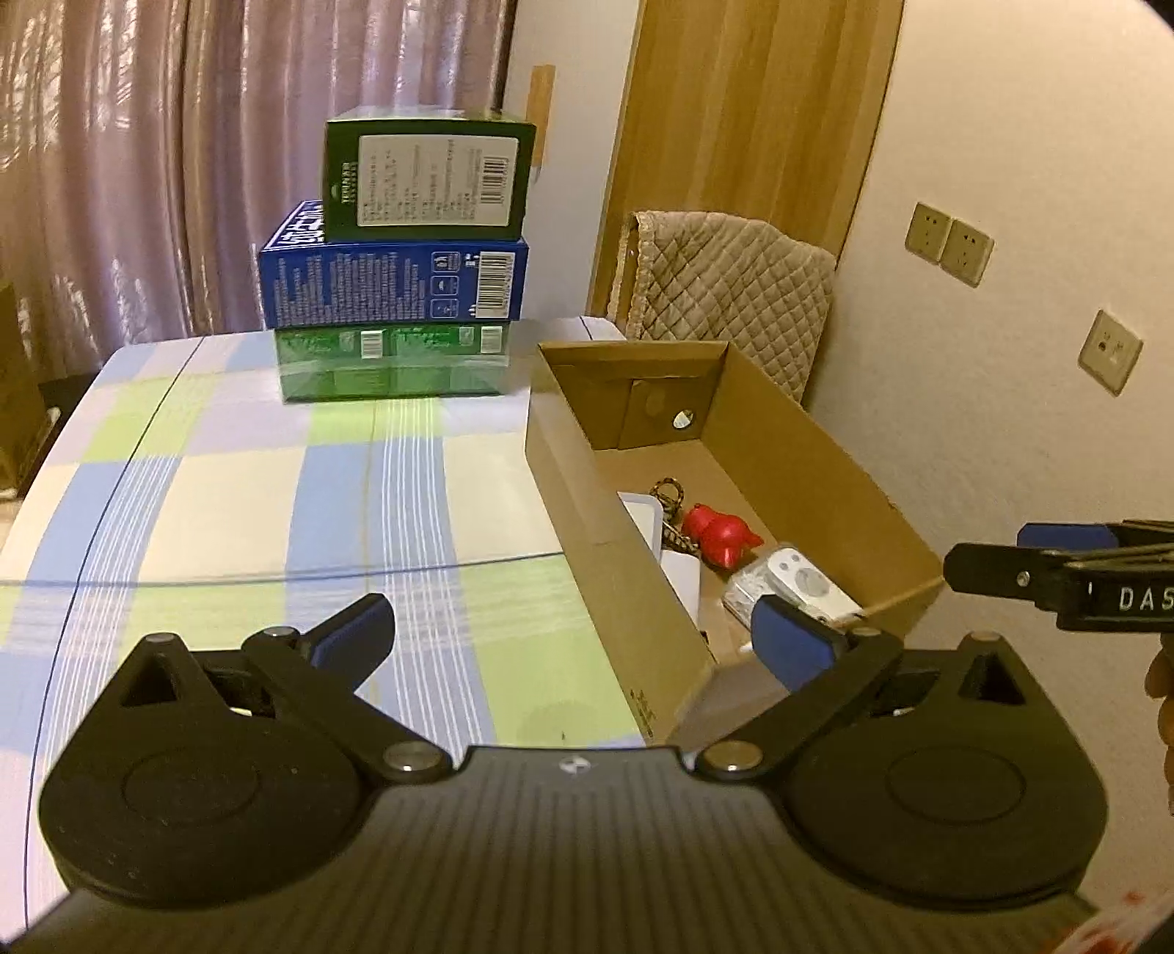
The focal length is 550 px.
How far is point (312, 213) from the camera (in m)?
0.562
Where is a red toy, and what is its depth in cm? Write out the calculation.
Pixel: (723, 534)
Edges: (701, 551), (736, 516)
Span in pixels = sqrt((736 - 701)^2 + (551 - 516)^2) = 49 px
True span ≈ 4.3 cm
Distance = focal length * true span / span in pixels = 550 * 4.3 / 49 = 48.3 cm
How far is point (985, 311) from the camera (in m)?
0.650
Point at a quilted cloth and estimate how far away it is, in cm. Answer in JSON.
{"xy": [715, 276], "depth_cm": 80.4}
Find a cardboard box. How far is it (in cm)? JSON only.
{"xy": [315, 282], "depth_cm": 49.0}
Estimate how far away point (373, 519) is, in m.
0.464
